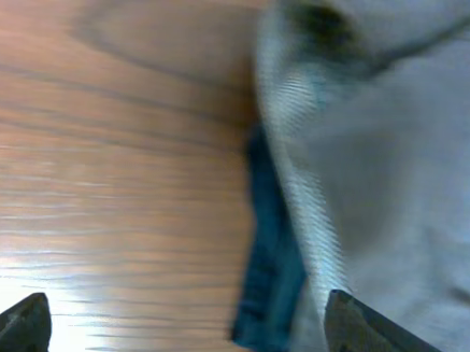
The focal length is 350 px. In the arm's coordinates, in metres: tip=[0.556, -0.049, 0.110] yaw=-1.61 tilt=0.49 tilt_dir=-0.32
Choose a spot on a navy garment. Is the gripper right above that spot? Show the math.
Navy garment: pixel (275, 272)
Spot straight below the gripper: (156, 258)
Gap right in the picture ~ 0.068 m
Gap up in the picture ~ -0.007 m
Picture right, in the arm's axes = (cos(yaw), sin(yaw)) = (cos(-1.61), sin(-1.61)) = (-0.039, -0.999)
Picture up, in the arm's axes = (-sin(yaw), cos(yaw)) = (0.999, -0.039)
Move = gap right * picture right + gap up * picture up = 0.068 * (-0.039, -0.999) + (-0.007) * (0.999, -0.039) = (-0.010, -0.068) m
New position = tip + move = (0.556, -0.049) + (-0.010, -0.068) = (0.546, -0.117) m
Distance to move = sqrt((-0.010)**2 + (-0.068)**2) = 0.069 m
Lined up (within 0.02 m)? 0.069 >= 0.02, so no
